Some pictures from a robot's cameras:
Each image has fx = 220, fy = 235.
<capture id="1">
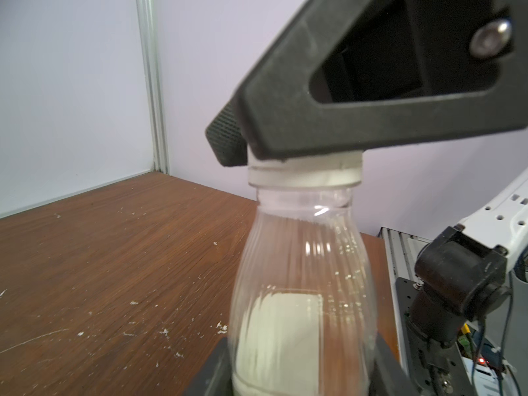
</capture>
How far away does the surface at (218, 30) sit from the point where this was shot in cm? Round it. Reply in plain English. The image puts the surface at (218, 30) at a depth of 58 cm.
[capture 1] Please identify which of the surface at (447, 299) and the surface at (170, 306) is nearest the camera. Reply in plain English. Out of the surface at (447, 299) and the surface at (170, 306), closest to the camera is the surface at (447, 299).
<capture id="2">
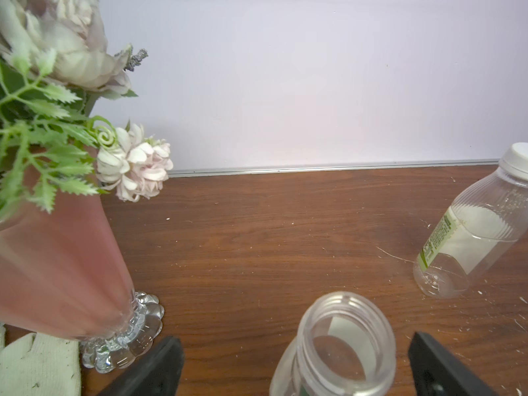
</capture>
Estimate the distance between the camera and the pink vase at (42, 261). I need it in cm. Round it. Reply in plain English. The z-distance from the camera to the pink vase at (42, 261) is 15 cm.
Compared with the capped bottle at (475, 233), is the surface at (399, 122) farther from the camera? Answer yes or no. Yes.
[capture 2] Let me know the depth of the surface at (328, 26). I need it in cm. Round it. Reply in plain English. The distance from the camera to the surface at (328, 26) is 41 cm.
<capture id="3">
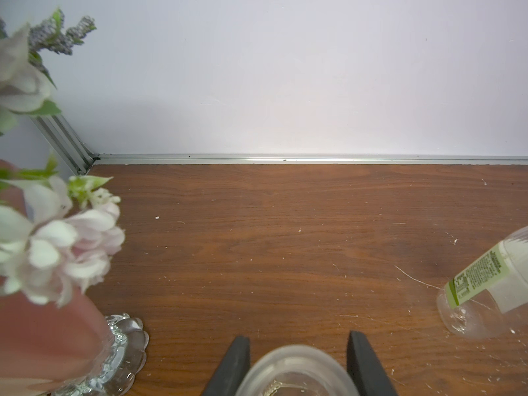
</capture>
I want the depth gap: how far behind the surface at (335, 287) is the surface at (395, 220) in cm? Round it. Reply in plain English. From the camera, the surface at (395, 220) is more distant than the surface at (335, 287) by 8 cm.
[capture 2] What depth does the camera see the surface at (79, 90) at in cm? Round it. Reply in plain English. The surface at (79, 90) has a depth from the camera of 13 cm.
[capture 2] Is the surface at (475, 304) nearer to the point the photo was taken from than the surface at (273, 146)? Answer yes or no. Yes.
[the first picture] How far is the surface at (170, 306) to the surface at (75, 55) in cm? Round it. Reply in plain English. The surface at (170, 306) and the surface at (75, 55) are 54 cm apart.
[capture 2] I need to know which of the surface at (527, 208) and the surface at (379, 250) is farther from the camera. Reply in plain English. Depth comparison of the surface at (527, 208) and the surface at (379, 250): the farther is the surface at (379, 250).
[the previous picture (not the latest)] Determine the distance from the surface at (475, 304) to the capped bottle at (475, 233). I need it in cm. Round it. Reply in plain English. The direct distance between the surface at (475, 304) and the capped bottle at (475, 233) works out to 14 cm.
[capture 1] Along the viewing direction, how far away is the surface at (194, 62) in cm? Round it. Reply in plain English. The distance from the camera to the surface at (194, 62) is 63 cm.
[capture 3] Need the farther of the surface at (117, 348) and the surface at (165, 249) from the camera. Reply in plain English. Between the surface at (117, 348) and the surface at (165, 249), the one lying at greater depth is the surface at (165, 249).
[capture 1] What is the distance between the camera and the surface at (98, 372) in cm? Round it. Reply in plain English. The surface at (98, 372) lies at roughly 24 cm from the camera.
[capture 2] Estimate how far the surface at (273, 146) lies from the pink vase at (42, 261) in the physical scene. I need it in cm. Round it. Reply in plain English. Measured in 3D, the distance from the pink vase at (42, 261) to the surface at (273, 146) is 45 cm.
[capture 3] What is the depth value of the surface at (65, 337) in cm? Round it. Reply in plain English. Relative to the camera, the surface at (65, 337) sits at a depth of 16 cm.
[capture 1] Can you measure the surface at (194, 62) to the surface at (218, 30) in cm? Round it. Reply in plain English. A straight line from the surface at (194, 62) to the surface at (218, 30) would be 10 cm long.
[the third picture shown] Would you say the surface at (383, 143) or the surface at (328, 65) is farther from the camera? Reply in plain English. Between the surface at (383, 143) and the surface at (328, 65), the more distant from the lens is the surface at (383, 143).
